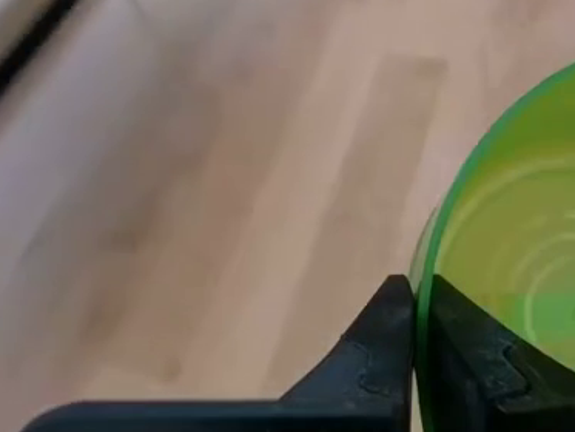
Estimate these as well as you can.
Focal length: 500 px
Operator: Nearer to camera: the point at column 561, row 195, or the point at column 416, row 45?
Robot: The point at column 561, row 195.
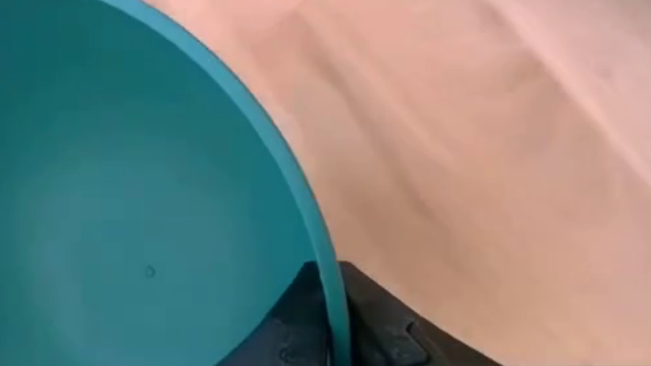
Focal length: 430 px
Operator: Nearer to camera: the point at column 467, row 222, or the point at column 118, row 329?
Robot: The point at column 118, row 329.
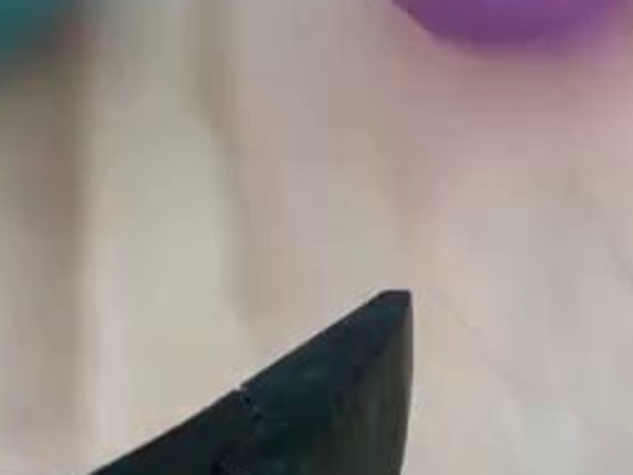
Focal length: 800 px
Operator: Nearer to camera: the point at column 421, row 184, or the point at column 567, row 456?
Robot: The point at column 567, row 456.
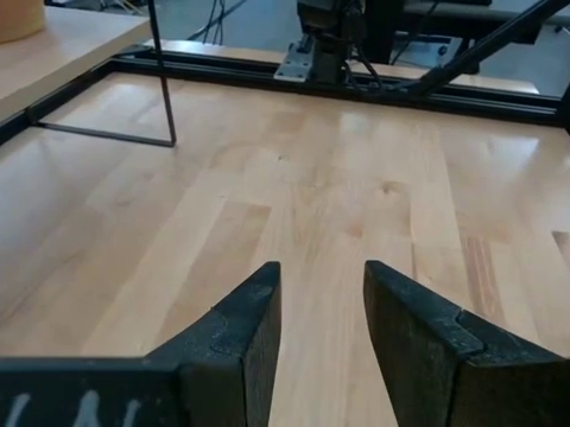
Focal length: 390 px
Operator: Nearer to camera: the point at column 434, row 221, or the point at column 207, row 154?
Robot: The point at column 434, row 221.
